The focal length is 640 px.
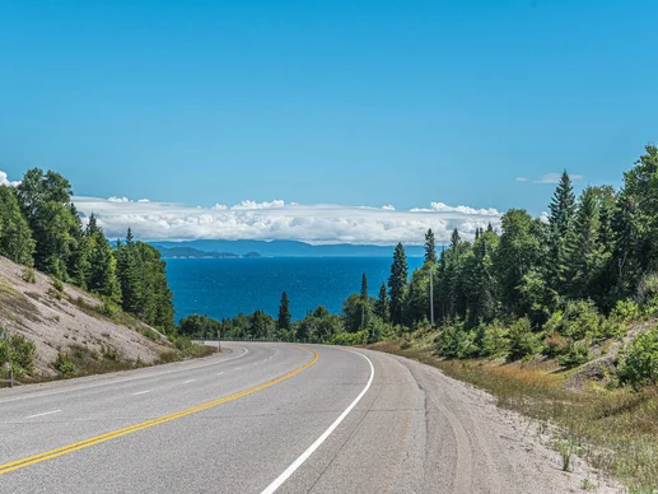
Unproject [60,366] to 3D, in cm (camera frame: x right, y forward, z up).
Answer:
(-1256, 2954, -557)

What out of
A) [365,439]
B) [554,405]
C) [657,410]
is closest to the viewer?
[365,439]

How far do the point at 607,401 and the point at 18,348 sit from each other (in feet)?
76.7

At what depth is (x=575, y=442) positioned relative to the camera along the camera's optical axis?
12.5 m

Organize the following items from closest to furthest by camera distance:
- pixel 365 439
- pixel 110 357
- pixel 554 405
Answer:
pixel 365 439
pixel 554 405
pixel 110 357

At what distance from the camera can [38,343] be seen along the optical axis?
31.3 metres

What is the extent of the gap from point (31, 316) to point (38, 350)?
610 centimetres

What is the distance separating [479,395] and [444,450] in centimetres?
1187

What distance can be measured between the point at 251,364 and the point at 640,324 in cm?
2133

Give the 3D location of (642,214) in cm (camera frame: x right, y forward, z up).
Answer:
(3097, 6339, 321)

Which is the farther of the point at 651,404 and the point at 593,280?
the point at 593,280

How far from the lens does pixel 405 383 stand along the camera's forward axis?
24568 millimetres

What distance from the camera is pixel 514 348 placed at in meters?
39.3

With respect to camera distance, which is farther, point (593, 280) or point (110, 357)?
point (593, 280)

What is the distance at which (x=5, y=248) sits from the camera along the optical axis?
240 ft

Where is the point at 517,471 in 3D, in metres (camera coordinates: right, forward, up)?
(2.76, 9.37, -3.30)

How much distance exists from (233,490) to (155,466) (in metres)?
1.78

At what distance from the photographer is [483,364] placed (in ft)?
137

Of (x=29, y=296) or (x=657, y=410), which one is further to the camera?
(x=29, y=296)

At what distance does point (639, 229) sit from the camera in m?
60.3

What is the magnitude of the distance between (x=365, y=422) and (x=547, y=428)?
426 centimetres

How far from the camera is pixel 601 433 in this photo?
45.6 feet

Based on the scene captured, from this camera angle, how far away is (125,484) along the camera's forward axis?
7.89m
